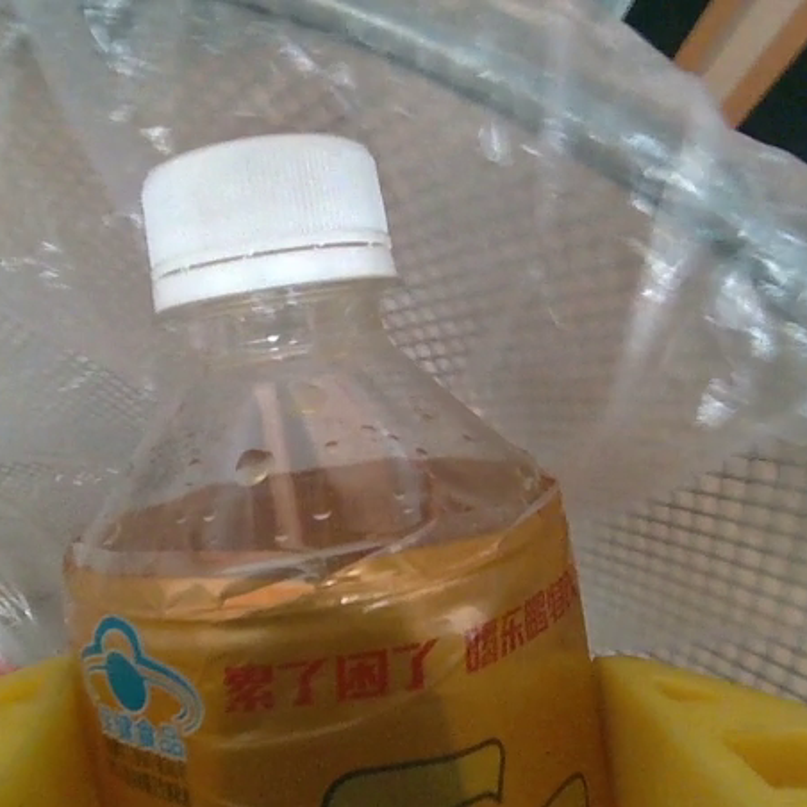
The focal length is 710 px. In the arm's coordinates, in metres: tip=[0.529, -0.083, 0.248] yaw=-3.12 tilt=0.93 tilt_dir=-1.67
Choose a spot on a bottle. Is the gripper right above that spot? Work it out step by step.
Bottle: pixel (338, 590)
Where the gripper would land: (352, 696)
Offset right in the picture ≈ -0.007 m
Offset up in the picture ≈ 0.005 m
Picture right, in the arm's axes = (cos(yaw), sin(yaw)) = (cos(-3.12), sin(-3.12)) = (-1.000, -0.022)
Picture up, in the arm's axes = (-sin(yaw), cos(yaw)) = (0.022, -1.000)
Move = offset right · picture right + offset up · picture up = -0.007 · (-1.000, -0.022) + 0.005 · (0.022, -1.000) = (0.007, -0.005) m
Target = tip + move = (0.529, -0.083) + (0.007, -0.005) = (0.536, -0.088) m
Distance to move = √(0.007² + (-0.005)²) = 0.009 m
Lined up (within 0.02 m)? 0.009 < 0.02, so yes
